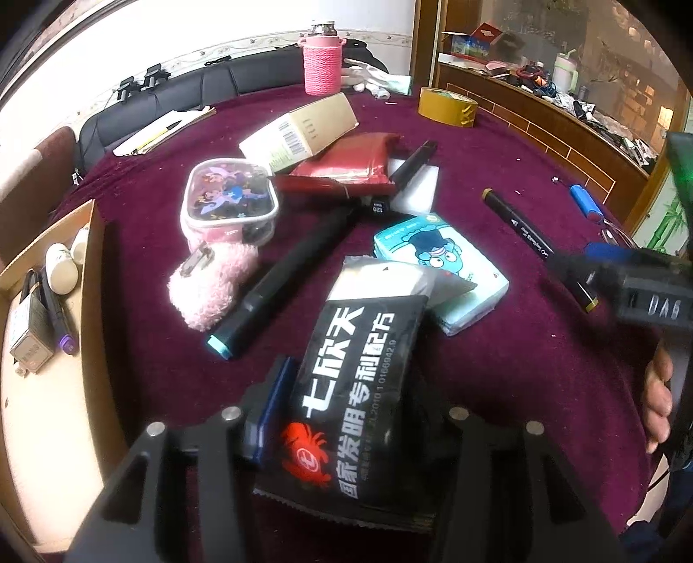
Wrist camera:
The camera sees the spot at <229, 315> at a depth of 0.13 metres.
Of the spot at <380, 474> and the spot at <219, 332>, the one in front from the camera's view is the spot at <380, 474>.
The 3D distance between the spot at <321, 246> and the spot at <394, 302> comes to 0.08 metres.
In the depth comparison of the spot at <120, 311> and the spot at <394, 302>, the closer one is the spot at <394, 302>.
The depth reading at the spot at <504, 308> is 0.15 metres.
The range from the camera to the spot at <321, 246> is 0.16 metres.
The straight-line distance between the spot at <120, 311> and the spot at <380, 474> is 0.19 metres.
